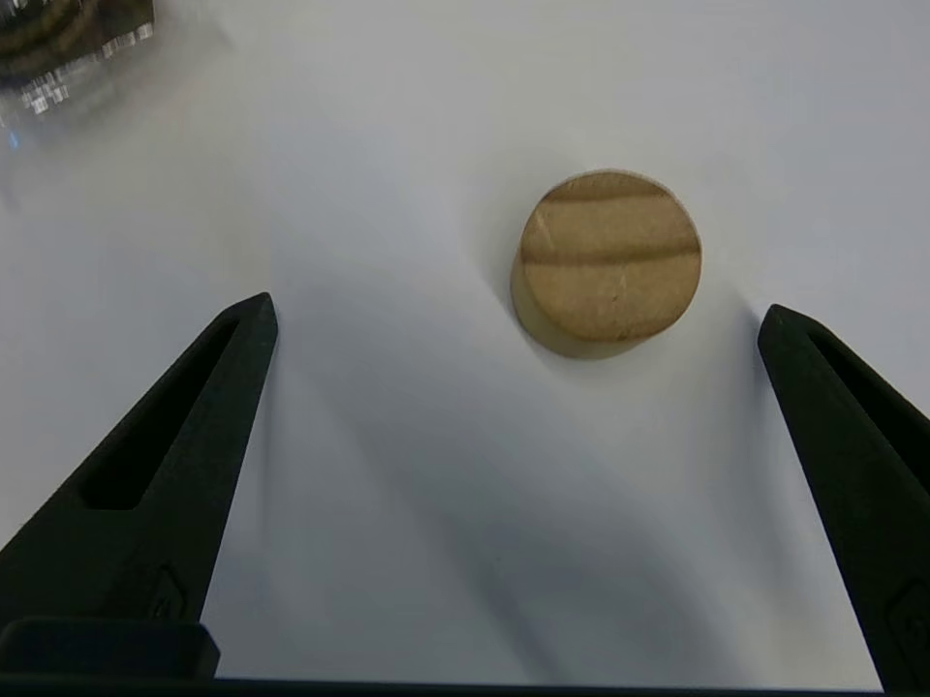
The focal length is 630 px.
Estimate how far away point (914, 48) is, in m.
0.161
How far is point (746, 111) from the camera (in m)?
0.154
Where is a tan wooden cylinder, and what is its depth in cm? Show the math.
Location: (608, 257)
Endpoints: (557, 186), (645, 341)
Size in pixels = √((645 - 557)² + (341 - 186)²) = 178 px
Physical size ≈ 3.2 cm
Distance from the camera = focal length · physical size / size in pixels = 630 · 3.2 / 178 = 11.3 cm
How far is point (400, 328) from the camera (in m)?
0.139
